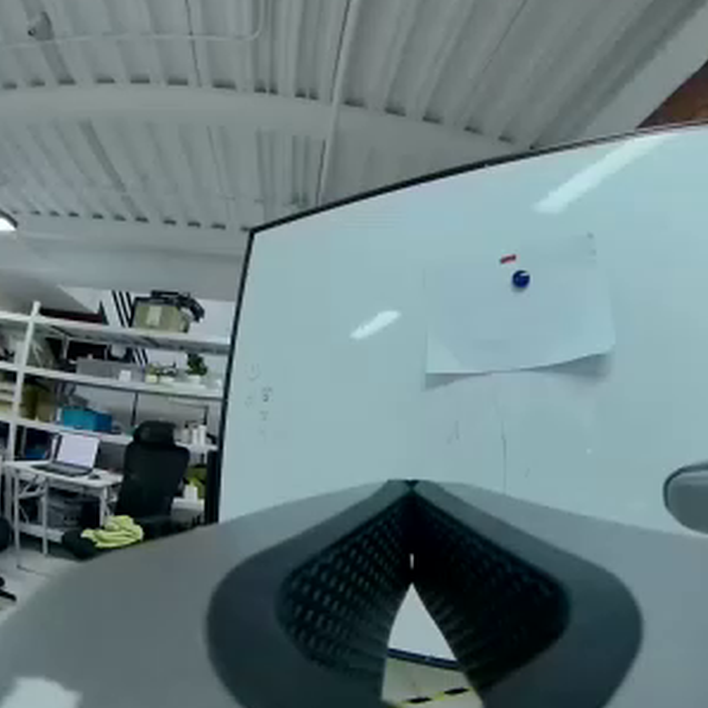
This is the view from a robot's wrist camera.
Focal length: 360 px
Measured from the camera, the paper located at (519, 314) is 54.3 centimeters away.
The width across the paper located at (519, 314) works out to 17.7 centimeters.
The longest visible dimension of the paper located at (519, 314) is 28.5 centimeters.
